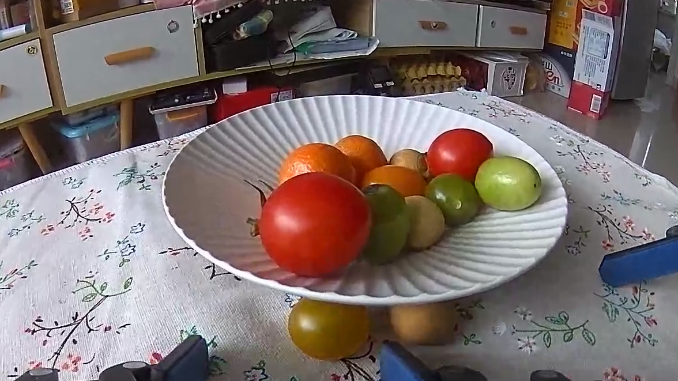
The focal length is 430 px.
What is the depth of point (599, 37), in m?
1.243
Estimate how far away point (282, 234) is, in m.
0.147
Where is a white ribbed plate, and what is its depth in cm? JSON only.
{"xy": [208, 200], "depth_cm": 21.5}
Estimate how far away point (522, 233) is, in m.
0.174
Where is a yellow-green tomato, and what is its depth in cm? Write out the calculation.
Position in the image: (327, 331)
Edge pixels: (288, 325), (367, 336)
Apparent size = √((367 - 288)² + (336 - 325)²) = 80 px
Real size ≈ 3.1 cm
Distance from the camera = focal length · real size / apparent size = 430 · 3.1 / 80 = 16.7 cm
